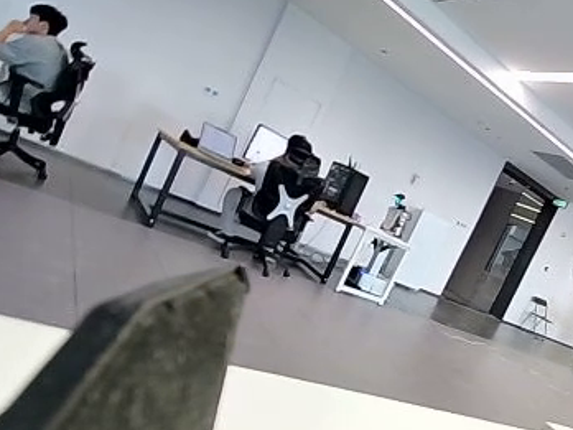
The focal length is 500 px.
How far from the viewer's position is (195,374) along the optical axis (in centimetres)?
7.9

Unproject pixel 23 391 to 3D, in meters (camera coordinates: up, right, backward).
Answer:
(-0.020, -0.029, -0.062)

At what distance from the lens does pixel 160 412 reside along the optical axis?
70 millimetres

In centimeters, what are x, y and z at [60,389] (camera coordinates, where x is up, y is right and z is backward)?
(-1.9, -2.4, -6.0)

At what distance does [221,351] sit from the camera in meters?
0.088

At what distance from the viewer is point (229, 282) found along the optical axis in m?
0.093

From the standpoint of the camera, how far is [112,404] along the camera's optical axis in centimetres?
6.1

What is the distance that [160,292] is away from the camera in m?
0.075

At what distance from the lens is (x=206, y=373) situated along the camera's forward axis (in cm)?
8.3

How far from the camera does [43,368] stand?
0.065m

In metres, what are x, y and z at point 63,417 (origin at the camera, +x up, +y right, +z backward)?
(-0.021, -0.022, -0.056)

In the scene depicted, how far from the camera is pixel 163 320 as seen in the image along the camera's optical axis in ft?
0.235
